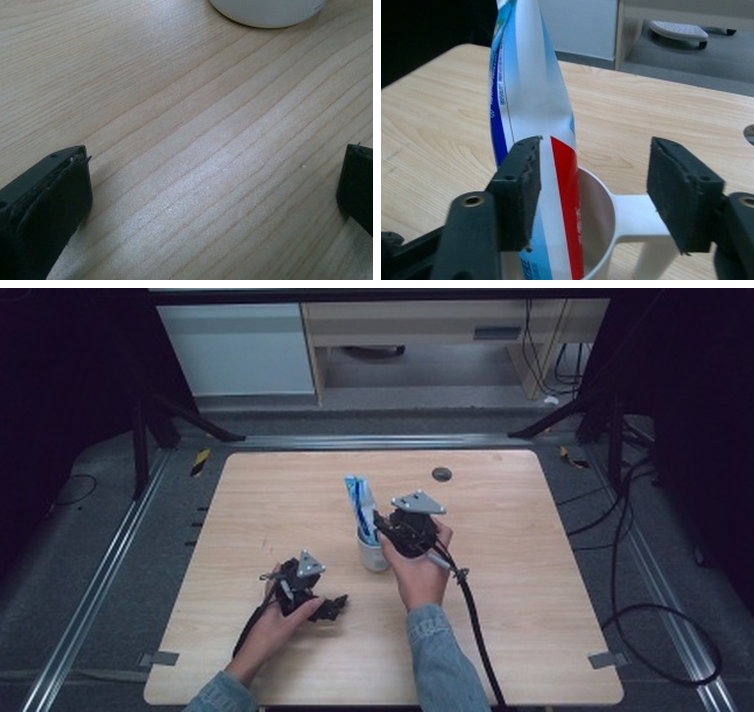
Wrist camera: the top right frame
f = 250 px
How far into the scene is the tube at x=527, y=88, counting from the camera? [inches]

about 4.2 in

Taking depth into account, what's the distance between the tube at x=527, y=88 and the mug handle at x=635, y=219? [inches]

about 3.2 in

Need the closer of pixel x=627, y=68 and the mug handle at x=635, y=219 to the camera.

the mug handle at x=635, y=219

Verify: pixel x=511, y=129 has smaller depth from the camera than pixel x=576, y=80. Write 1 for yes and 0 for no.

1

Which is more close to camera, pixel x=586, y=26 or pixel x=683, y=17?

pixel x=683, y=17

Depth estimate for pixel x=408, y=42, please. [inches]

about 49.1 in

